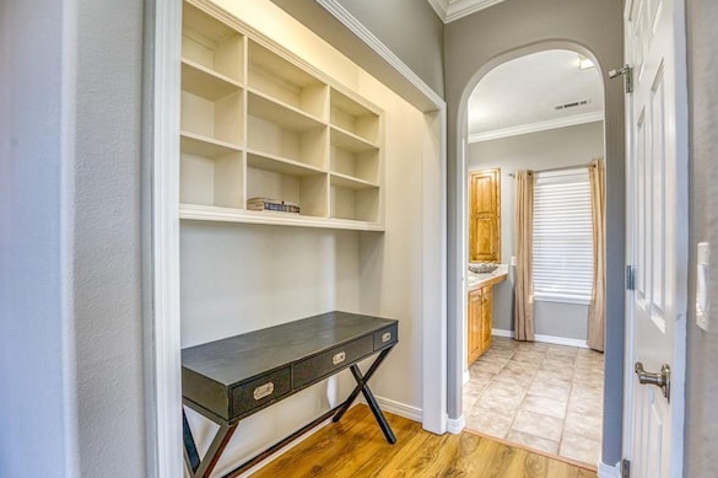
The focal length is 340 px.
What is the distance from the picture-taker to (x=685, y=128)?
1.92 ft

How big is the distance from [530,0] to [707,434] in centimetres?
229

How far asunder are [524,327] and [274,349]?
361cm

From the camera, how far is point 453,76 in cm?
223

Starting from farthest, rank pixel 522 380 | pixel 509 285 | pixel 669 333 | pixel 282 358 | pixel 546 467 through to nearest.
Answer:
pixel 509 285, pixel 522 380, pixel 546 467, pixel 282 358, pixel 669 333

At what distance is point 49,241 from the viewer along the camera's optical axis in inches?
28.4

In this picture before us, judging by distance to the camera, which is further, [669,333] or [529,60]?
[529,60]

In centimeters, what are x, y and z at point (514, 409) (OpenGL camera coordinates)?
(118, -129, -248)

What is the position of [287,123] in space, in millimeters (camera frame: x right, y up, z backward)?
(-407, 665, -1995)

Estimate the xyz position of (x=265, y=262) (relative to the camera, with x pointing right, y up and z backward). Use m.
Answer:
(-0.53, -0.13, -1.95)

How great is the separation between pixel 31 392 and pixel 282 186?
1.44 metres

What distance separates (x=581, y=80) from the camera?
309 centimetres

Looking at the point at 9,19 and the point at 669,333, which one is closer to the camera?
the point at 669,333

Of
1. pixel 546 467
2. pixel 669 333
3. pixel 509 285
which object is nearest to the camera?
pixel 669 333

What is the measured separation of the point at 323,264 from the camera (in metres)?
2.32

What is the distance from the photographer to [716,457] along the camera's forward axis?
443 millimetres

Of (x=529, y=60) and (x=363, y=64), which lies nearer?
(x=363, y=64)

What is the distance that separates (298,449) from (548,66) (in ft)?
11.5

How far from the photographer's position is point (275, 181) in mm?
2020

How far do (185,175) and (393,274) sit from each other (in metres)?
1.45

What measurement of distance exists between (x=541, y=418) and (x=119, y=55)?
295 centimetres

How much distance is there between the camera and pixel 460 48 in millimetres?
2217

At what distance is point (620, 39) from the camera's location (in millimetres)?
1672
